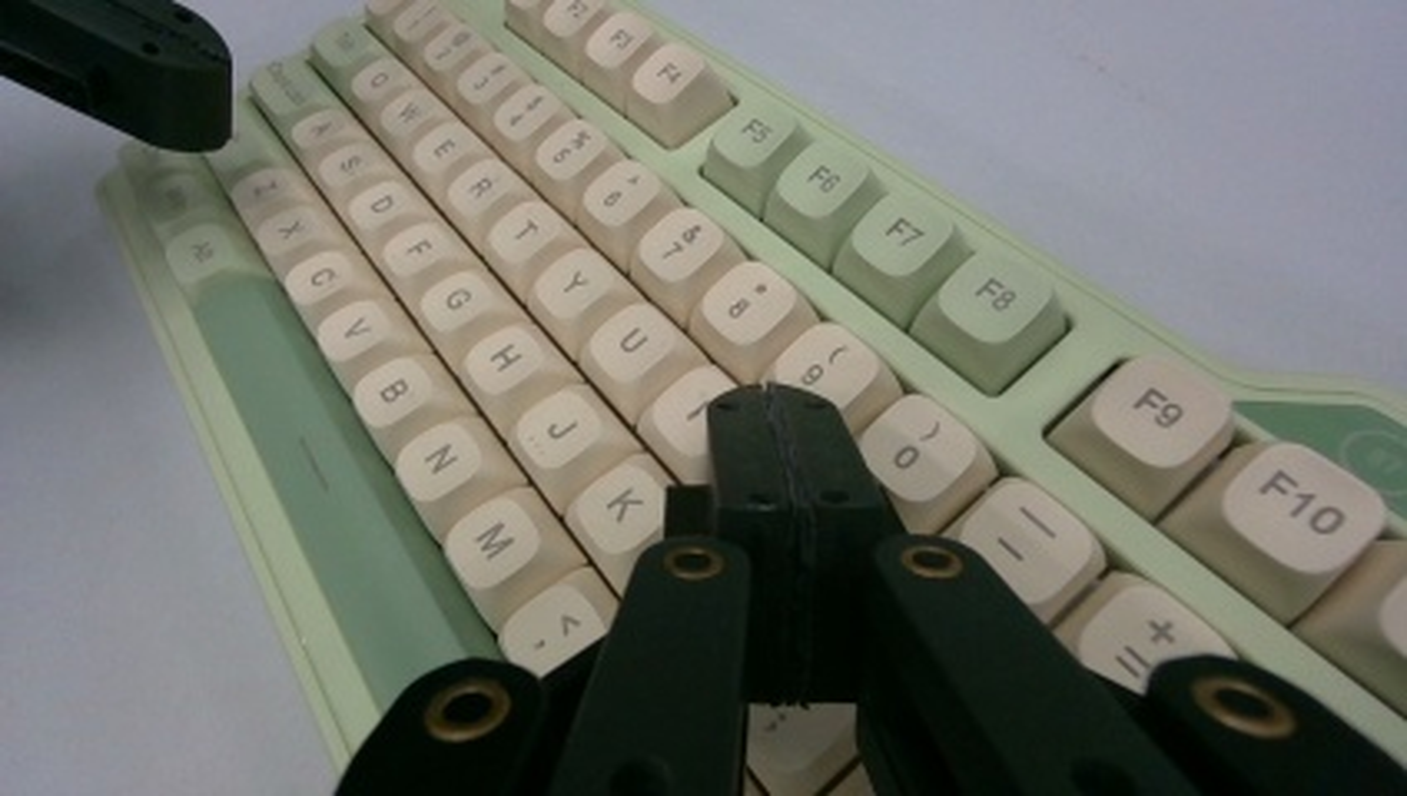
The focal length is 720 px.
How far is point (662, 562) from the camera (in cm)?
7.0
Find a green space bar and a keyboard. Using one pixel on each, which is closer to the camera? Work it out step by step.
Green space bar: pixel (413, 628), depth ≈ 10.9 cm
Keyboard: pixel (525, 230), depth ≈ 14.6 cm
Depths: 10.9 < 14.6
Closer: green space bar
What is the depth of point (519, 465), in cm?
12.6
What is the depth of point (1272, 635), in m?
0.090
